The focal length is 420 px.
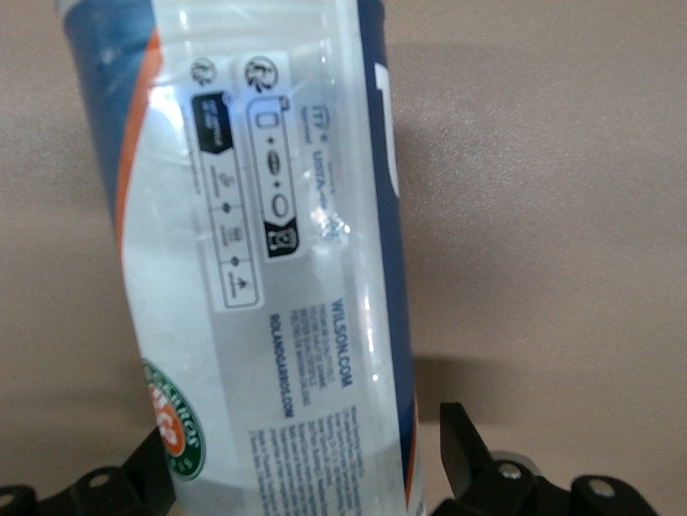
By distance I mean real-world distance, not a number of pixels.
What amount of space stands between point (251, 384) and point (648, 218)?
0.470ft

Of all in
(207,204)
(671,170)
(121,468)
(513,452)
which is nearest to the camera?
(207,204)

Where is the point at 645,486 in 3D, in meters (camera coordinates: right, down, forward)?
(0.122, 0.092, 0.168)

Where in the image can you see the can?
[258,270]

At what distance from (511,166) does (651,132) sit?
47mm

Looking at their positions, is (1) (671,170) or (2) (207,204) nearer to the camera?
(2) (207,204)

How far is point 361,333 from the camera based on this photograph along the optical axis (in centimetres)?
9.0

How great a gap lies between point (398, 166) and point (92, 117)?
0.091 metres

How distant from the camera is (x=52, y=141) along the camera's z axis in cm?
14.3

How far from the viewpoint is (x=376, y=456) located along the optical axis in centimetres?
9.6

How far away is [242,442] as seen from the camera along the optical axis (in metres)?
0.090

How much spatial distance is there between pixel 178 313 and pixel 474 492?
0.253ft

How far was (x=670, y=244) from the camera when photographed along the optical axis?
0.145 metres

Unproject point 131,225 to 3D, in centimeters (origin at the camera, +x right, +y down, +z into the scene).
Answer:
(-4.3, -0.7, 8.3)

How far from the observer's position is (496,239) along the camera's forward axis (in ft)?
0.481

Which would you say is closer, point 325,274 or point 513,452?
point 325,274

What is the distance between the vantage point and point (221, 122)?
76mm

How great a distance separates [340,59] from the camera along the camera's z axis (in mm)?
79
